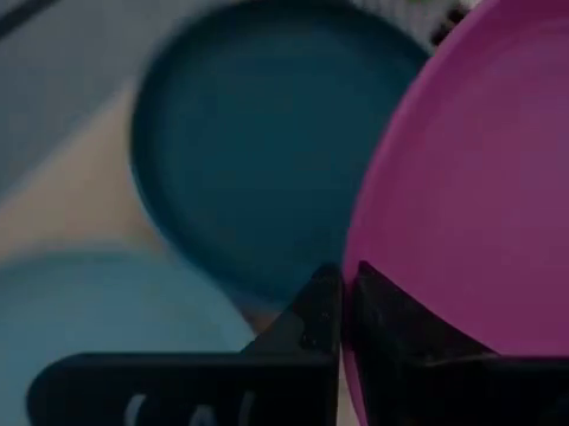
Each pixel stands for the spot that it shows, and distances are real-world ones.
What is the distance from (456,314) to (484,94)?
72 millimetres

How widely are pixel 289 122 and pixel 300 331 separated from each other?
18.4cm

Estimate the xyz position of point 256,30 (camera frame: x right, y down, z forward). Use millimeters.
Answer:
(-17, -114, 242)

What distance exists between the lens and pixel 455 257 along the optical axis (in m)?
0.12

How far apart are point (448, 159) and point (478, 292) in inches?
1.91

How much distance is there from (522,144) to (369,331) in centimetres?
9.0

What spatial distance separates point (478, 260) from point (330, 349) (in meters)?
0.09

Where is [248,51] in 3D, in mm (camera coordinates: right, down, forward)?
(-22, -101, 242)

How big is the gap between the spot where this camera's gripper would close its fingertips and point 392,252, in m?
0.02

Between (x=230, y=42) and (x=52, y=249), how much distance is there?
15.5cm

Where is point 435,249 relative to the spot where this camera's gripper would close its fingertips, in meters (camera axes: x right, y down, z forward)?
(0.030, -0.008, 0.012)

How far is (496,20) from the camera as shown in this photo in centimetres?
10.5

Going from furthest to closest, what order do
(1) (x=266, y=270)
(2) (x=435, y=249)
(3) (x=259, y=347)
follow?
(1) (x=266, y=270) → (2) (x=435, y=249) → (3) (x=259, y=347)

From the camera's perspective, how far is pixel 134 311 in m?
0.20

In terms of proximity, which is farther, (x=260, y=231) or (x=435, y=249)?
(x=260, y=231)

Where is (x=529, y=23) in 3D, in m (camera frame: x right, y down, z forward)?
(0.075, -0.058, 0.112)

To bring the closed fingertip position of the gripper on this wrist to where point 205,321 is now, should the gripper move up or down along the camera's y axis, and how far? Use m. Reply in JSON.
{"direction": "down", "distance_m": 0.034}

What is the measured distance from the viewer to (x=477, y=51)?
107 millimetres

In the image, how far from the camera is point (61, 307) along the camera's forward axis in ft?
0.64

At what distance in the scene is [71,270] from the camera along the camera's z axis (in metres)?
0.20

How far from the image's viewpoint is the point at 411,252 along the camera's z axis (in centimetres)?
11.7

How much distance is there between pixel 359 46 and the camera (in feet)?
0.79

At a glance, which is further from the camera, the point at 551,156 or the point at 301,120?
the point at 301,120

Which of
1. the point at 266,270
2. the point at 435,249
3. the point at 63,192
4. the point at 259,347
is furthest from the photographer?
the point at 63,192

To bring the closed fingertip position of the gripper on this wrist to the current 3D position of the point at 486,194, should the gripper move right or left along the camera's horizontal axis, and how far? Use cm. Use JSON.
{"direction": "right", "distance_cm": 4.9}

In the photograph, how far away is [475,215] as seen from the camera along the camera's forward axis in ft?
0.40

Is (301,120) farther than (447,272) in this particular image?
Yes
